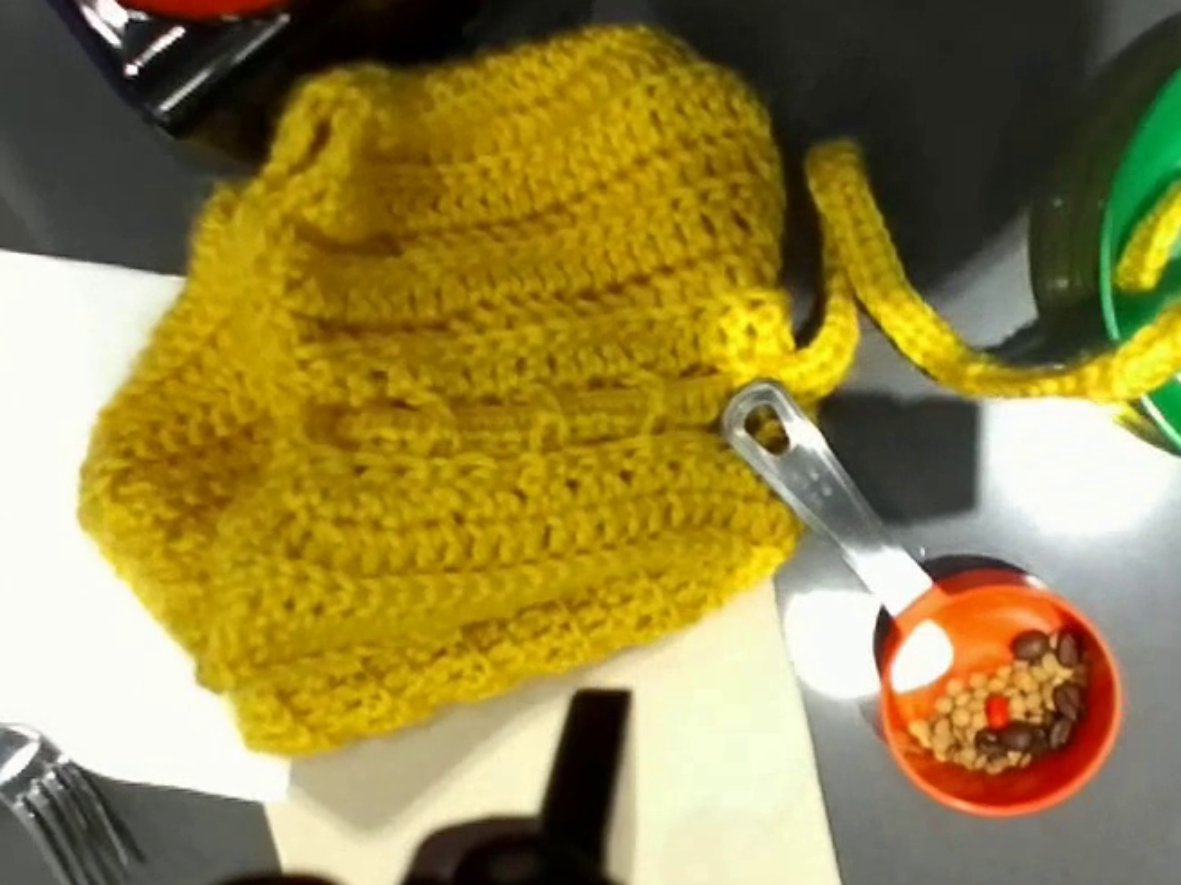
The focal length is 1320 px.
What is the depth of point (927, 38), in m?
0.347
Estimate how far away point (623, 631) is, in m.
0.365
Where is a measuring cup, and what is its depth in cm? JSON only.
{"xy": [963, 614], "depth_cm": 36.9}
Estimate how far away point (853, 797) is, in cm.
39.1
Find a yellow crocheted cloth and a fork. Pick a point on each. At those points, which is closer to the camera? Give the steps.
Yellow crocheted cloth: at (418, 497), depth: about 30.4 cm
Fork: at (17, 763), depth: about 38.4 cm
Comparison: 30.4 < 38.4
Answer: yellow crocheted cloth
